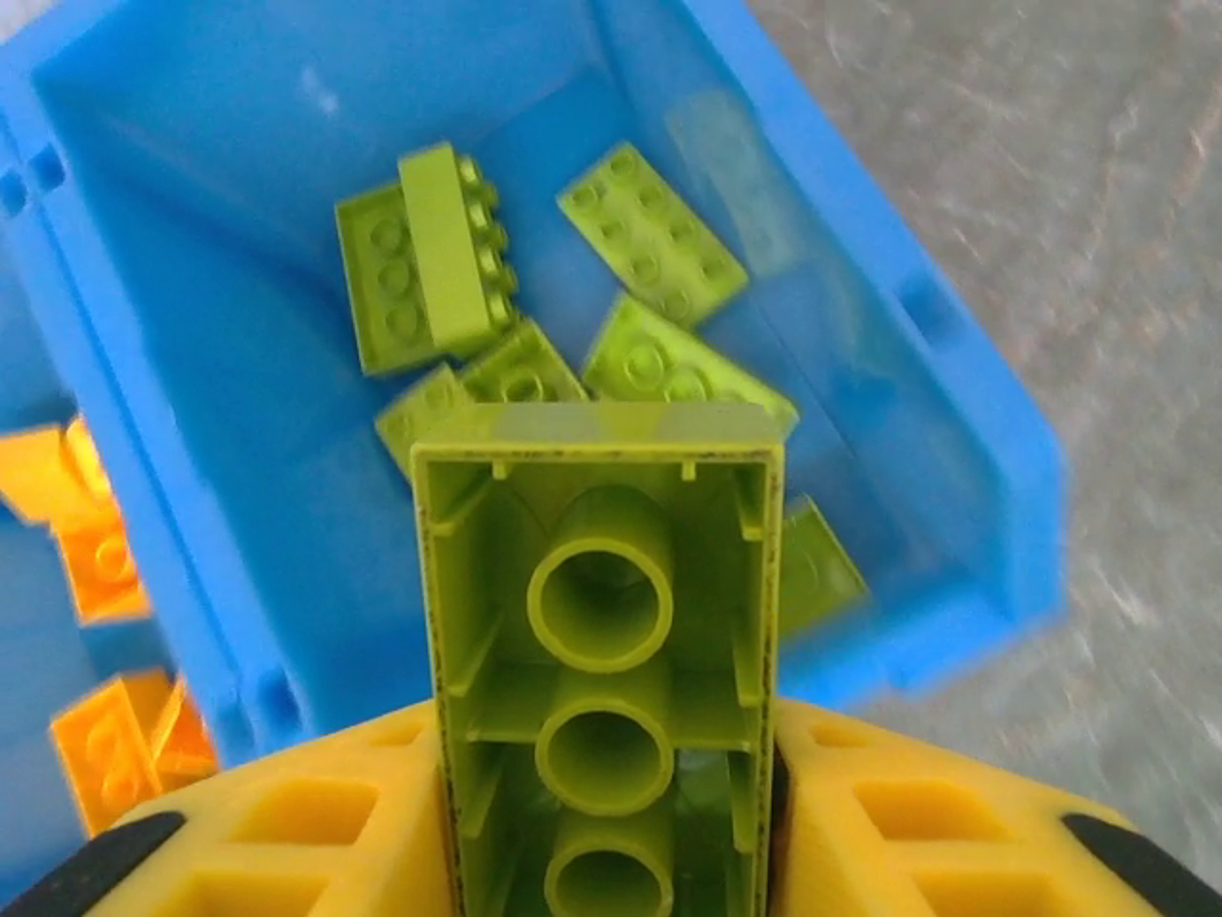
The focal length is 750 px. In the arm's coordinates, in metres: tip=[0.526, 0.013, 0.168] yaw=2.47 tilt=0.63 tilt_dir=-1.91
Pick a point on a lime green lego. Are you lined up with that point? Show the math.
Lime green lego: pixel (602, 652)
Spot straight below the gripper: (621, 733)
Offset right in the picture ≈ 0.003 m
Offset up in the picture ≈ 0.012 m
Picture right, in the arm's axes = (cos(yaw), sin(yaw)) = (cos(2.47), sin(2.47)) = (-0.783, 0.622)
Picture up, in the arm's axes = (-sin(yaw), cos(yaw)) = (-0.622, -0.783)
Move = offset right × picture right + offset up × picture up = 0.003 × (-0.783, 0.622) + 0.012 × (-0.622, -0.783) = (-0.010, -0.008) m
New position = tip + move = (0.526, 0.013) + (-0.010, -0.008) = (0.516, 0.005) m
Length of the move = √((-0.010)² + (-0.008)²) = 0.013 m
Lined up (within 0.02 m)? 0.013 < 0.02, so yes
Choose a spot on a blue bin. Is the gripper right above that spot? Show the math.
Blue bin: pixel (965, 449)
Spot straight below the gripper: (621, 733)
Offset right in the picture ≈ 0.053 m
Offset up in the picture ≈ 0.041 m
Picture right, in the arm's axes = (cos(yaw), sin(yaw)) = (cos(2.47), sin(2.47)) = (-0.783, 0.622)
Picture up, in the arm's axes = (-sin(yaw), cos(yaw)) = (-0.622, -0.783)
Move = offset right × picture right + offset up × picture up = 0.053 × (-0.783, 0.622) + 0.041 × (-0.622, -0.783) = (-0.067, 0.001) m
New position = tip + move = (0.526, 0.013) + (-0.067, 0.001) = (0.459, 0.014) m
Length of the move = √((-0.067)² + 0.001²) = 0.067 m
Lined up (within 0.02 m)? 0.067 ≥ 0.02, so no
